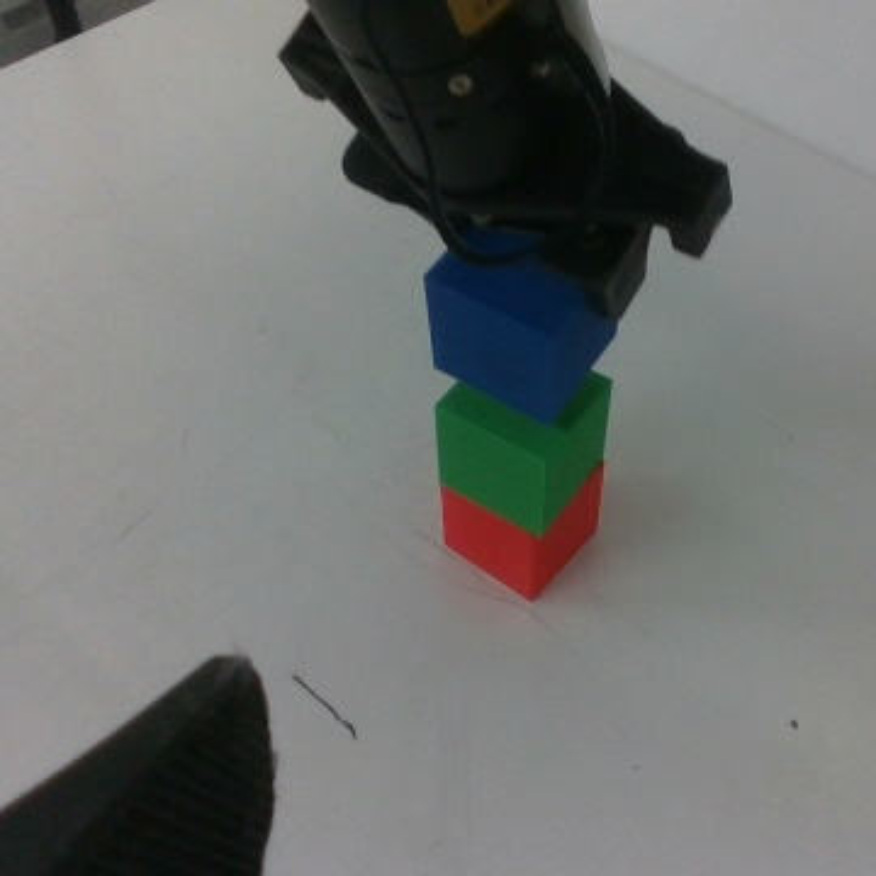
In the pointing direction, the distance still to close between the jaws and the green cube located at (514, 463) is 0.287 metres.
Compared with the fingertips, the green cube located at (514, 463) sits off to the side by 0.018 metres to the left.
